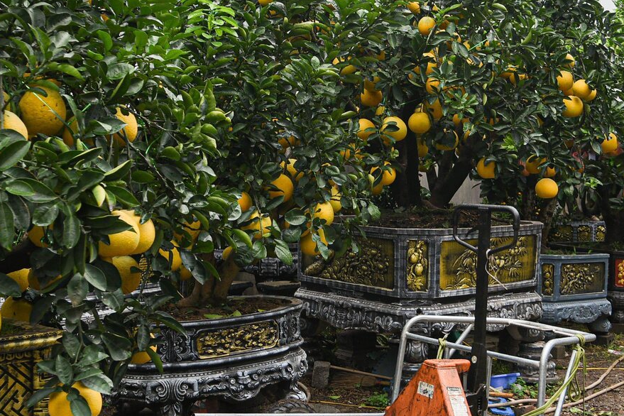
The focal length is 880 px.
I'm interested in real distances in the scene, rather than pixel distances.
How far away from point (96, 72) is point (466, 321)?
3.00m

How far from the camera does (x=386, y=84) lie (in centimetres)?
654

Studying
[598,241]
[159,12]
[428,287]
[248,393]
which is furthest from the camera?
[598,241]

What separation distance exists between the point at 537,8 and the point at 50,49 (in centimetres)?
585

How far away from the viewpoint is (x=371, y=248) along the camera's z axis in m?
7.14

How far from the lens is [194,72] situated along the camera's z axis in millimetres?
4433

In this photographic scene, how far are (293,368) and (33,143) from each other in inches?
128

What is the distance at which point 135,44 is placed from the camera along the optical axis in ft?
10.1

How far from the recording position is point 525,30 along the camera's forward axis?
7.03m

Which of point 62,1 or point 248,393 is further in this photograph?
point 248,393

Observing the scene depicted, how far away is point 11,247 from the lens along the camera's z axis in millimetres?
2376

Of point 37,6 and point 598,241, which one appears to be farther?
point 598,241

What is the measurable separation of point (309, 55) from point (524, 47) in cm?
206

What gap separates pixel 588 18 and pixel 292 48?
3503 millimetres

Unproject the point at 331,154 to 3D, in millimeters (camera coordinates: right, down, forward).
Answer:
(119, -328, 5356)

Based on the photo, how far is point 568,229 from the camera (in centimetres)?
990

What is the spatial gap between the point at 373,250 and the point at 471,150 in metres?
1.24

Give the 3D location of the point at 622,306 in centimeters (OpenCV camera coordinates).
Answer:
(328, 103, 927)

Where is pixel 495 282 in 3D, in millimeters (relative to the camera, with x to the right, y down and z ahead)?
(1463, 588, 7035)

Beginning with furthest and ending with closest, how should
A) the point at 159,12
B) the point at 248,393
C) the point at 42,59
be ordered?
the point at 248,393 > the point at 159,12 > the point at 42,59

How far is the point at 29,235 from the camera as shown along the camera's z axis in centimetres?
272

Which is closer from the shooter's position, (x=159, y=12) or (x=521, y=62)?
(x=159, y=12)

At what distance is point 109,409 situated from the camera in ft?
18.3
